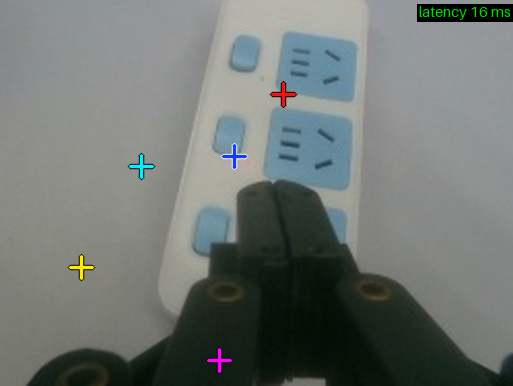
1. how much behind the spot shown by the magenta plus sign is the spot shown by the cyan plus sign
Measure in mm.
150
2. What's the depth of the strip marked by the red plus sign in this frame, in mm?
196
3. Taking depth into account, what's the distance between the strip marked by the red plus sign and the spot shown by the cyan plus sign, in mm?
73
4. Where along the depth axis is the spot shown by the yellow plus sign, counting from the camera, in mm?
187
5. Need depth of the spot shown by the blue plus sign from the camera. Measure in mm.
182
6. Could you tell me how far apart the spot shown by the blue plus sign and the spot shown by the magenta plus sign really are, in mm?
130
